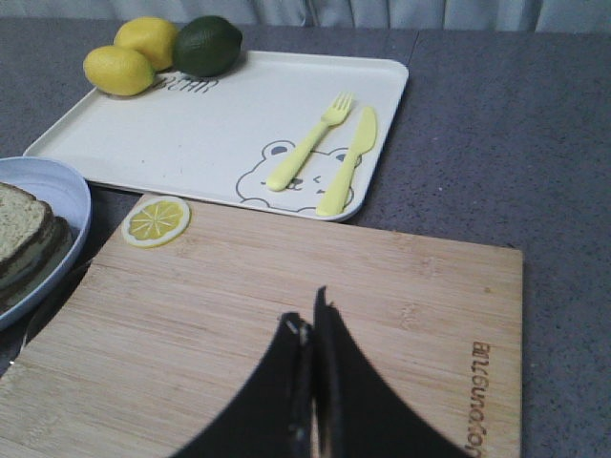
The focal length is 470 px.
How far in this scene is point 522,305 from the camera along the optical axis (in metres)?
0.335

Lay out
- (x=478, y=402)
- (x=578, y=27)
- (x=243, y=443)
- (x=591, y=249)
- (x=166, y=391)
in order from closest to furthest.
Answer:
(x=243, y=443)
(x=478, y=402)
(x=166, y=391)
(x=591, y=249)
(x=578, y=27)

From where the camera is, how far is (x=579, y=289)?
33.9 centimetres

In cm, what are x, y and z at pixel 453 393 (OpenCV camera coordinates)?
(9.0, 10.4, 28.1)

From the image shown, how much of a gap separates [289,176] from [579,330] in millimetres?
263

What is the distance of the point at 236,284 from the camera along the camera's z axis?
356mm

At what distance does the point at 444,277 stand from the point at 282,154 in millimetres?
217

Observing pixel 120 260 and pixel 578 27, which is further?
pixel 578 27

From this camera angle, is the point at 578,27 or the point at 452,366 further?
the point at 578,27

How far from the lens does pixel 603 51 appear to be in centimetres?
55.2

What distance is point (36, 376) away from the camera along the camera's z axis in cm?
32.2

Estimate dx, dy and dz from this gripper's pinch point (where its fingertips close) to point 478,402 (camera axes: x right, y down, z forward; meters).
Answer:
(0.100, 0.075, 0.160)

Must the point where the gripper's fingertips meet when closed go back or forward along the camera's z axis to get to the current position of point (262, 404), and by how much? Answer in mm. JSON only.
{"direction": "back", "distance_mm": 42}

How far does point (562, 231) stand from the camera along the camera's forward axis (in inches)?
14.85

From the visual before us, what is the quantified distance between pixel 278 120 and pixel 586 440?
39.5 centimetres

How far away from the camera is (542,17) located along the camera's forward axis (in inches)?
23.12

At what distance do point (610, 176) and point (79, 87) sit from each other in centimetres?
62.1

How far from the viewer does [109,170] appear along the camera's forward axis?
49.5 cm

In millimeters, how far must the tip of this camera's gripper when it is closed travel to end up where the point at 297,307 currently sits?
221

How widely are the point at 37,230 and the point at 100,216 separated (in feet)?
0.277

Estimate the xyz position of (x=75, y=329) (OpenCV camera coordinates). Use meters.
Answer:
(-0.165, 0.081, 0.346)

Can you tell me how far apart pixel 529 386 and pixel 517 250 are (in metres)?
0.098

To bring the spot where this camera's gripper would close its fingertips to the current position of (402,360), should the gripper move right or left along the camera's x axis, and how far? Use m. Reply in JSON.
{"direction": "right", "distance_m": 0.060}

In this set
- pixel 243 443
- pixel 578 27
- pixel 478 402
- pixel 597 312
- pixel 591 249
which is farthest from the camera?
pixel 578 27

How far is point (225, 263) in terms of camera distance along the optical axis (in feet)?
1.216

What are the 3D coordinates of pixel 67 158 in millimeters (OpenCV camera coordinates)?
(-258, -65, 519)
